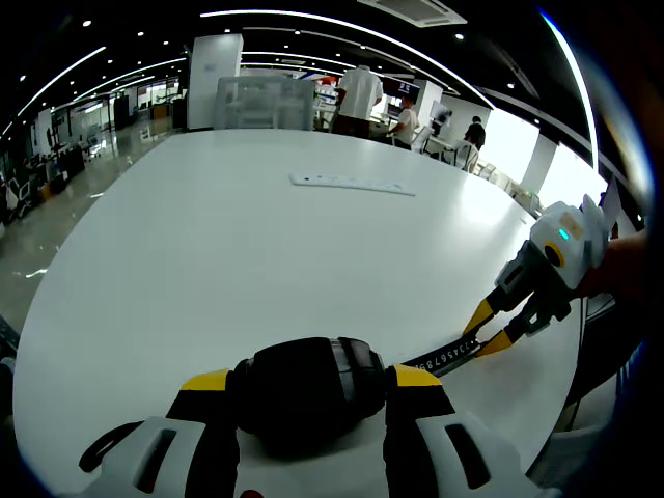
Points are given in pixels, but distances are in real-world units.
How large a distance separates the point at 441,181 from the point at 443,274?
564 millimetres

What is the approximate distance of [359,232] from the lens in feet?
1.022

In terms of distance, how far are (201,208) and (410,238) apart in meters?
0.328

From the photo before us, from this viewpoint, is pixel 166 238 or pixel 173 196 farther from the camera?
pixel 173 196

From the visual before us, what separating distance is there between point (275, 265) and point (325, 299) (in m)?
0.067

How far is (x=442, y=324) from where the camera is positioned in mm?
216

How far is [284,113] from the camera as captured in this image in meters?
0.836

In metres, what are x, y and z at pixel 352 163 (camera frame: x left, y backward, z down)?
(-0.088, -0.558, -0.270)

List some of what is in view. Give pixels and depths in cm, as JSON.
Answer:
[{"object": "bench", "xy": [209, 239], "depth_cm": 24.8}, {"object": "black case", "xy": [306, 392], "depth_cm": 7.5}]

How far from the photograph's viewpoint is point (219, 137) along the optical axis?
61.0cm

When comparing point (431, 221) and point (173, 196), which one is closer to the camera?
point (173, 196)

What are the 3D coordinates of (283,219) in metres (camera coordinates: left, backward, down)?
(0.051, -0.303, -0.060)

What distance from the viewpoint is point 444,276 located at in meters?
0.277

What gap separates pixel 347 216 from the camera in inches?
13.35

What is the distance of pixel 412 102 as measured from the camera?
9.222 ft

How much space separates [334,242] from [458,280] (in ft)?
0.626

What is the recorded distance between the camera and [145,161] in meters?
0.424

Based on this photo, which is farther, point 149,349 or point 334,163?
point 334,163
